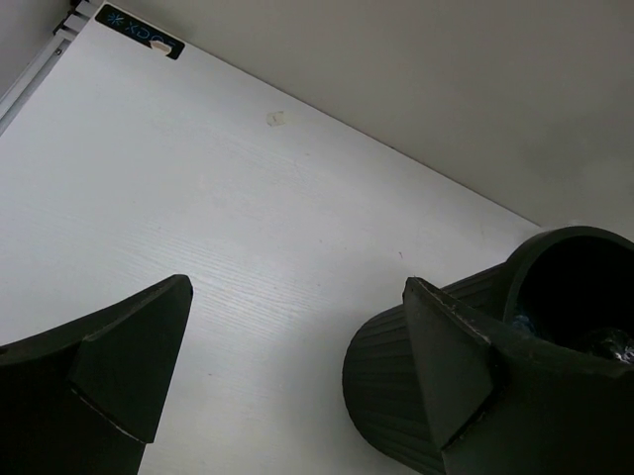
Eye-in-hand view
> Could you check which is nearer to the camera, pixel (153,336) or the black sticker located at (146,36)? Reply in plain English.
The closer one is pixel (153,336).
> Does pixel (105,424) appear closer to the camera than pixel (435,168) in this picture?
Yes.
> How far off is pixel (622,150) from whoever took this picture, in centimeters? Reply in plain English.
About 51.8 cm from the camera.
